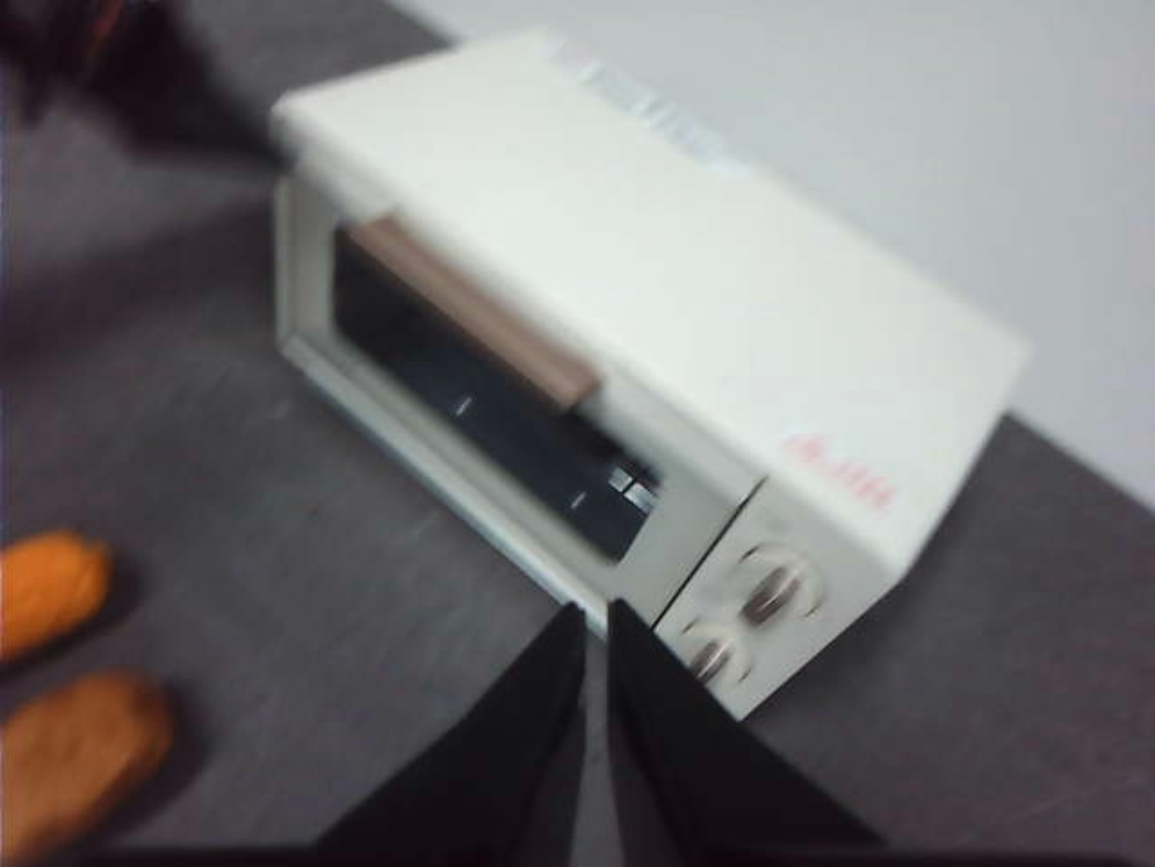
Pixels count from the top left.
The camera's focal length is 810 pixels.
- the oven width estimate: 352 mm.
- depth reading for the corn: 379 mm.
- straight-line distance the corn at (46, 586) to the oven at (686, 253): 342 mm.
